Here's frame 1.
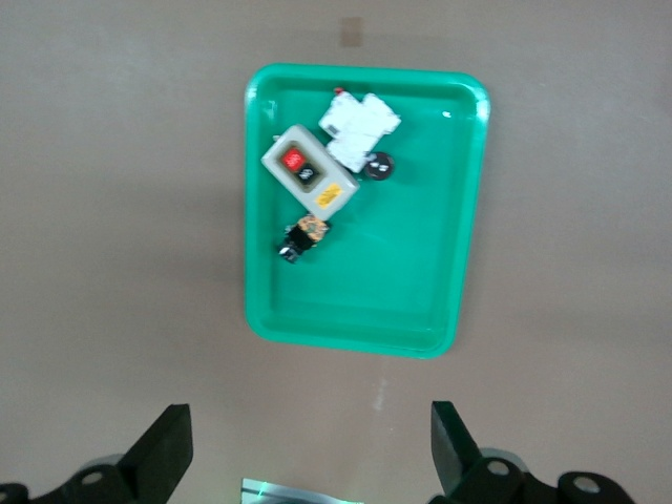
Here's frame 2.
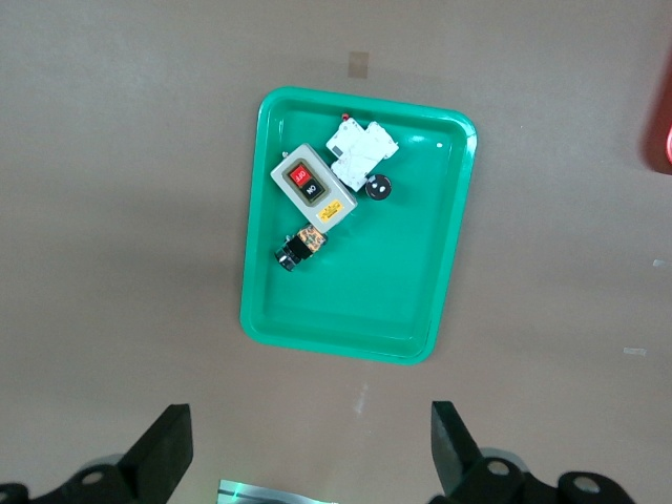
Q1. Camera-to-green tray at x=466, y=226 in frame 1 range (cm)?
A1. The camera is 45.6 centimetres from the green tray at x=466, y=226 in frame 1.

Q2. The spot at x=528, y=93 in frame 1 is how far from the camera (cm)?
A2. 43.6 centimetres.

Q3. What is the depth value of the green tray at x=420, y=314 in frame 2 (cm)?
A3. 55.5 centimetres, roughly.

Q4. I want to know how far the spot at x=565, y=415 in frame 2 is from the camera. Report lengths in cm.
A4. It's roughly 59.0 centimetres from the lens.

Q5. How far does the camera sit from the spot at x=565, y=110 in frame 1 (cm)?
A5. Depth: 43.6 centimetres.

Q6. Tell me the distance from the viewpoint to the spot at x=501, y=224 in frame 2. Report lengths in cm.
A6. Maybe 52.7 centimetres.

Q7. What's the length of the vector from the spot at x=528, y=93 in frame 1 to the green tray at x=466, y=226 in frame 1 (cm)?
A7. About 15.6 centimetres apart.

